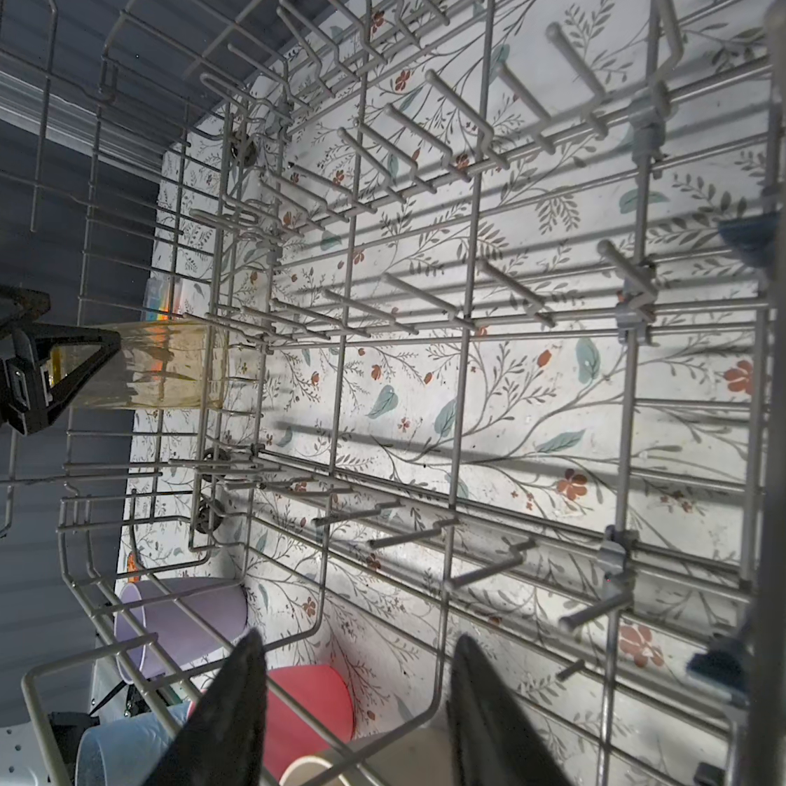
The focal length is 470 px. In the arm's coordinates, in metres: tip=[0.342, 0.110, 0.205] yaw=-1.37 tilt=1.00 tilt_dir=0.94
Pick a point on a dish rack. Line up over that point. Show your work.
Dish rack: at (262, 502)
Where the gripper would land: (611, 571)
Offset right in the picture ≈ -0.337 m
Offset up in the picture ≈ 0.026 m
Picture right, in the arm's axes = (cos(yaw), sin(yaw)) = (cos(-1.37), sin(-1.37)) = (0.199, -0.980)
Picture up, in the arm's axes = (-sin(yaw), cos(yaw)) = (0.980, 0.199)
Move = offset right · picture right + offset up · picture up = -0.337 · (0.199, -0.980) + 0.026 · (0.980, 0.199) = (-0.042, 0.335) m
Target = tip + move = (0.342, 0.110) + (-0.042, 0.335) = (0.300, 0.445) m
Length of the move = √((-0.042)² + 0.335²) = 0.338 m
Already lined up (within 0.02 m)? 0.338 ≥ 0.02, so no
